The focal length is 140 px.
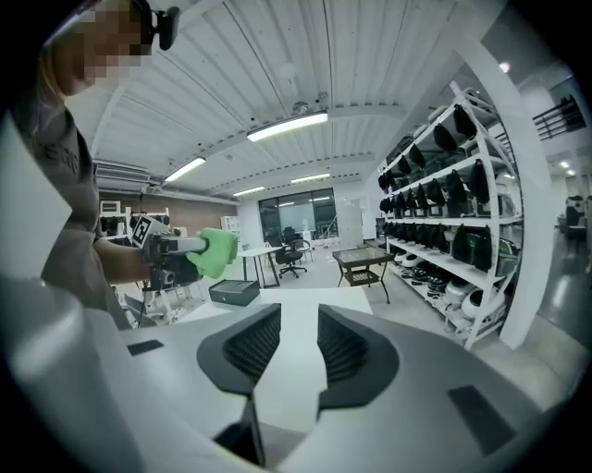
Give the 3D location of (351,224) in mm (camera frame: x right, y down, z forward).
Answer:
(1739, -438, 4593)

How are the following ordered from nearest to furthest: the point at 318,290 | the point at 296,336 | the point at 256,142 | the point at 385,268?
the point at 296,336 < the point at 318,290 < the point at 385,268 < the point at 256,142

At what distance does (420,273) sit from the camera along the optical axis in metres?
1.507

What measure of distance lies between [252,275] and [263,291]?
2.753 meters

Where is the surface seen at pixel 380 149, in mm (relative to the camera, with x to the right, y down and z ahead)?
(1965, -2147, 2798)

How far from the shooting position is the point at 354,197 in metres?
4.558

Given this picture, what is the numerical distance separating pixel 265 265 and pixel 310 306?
3.806 metres

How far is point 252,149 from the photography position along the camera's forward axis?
8.658 ft

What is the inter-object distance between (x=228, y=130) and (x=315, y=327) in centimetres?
291.7

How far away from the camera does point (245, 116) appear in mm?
1682

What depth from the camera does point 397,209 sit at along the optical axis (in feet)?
6.364

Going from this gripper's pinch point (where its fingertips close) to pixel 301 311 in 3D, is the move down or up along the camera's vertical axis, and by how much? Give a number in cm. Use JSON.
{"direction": "down", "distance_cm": 25.5}

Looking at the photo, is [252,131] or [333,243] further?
[333,243]

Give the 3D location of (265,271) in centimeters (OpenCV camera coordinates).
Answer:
(-92.8, 93.5, 366.1)

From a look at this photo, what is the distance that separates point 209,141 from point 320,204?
3.629 m

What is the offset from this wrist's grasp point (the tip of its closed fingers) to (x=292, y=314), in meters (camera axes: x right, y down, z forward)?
(-0.023, 0.260, 0.411)

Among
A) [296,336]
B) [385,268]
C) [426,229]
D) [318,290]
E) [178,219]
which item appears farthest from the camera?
[178,219]

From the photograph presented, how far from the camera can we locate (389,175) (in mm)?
1817

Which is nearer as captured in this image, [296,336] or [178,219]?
[296,336]

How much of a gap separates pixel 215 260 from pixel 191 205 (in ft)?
17.488

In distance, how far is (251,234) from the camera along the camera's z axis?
5223mm

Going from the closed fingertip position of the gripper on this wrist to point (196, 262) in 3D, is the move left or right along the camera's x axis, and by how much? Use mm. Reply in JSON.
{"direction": "left", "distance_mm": 174}

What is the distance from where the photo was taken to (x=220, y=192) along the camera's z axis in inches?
180.35

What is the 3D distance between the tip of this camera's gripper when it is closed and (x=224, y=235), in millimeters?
191

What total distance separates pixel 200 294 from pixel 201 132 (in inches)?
117.41

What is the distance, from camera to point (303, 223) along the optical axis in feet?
15.926

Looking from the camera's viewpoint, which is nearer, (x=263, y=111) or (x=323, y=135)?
(x=263, y=111)
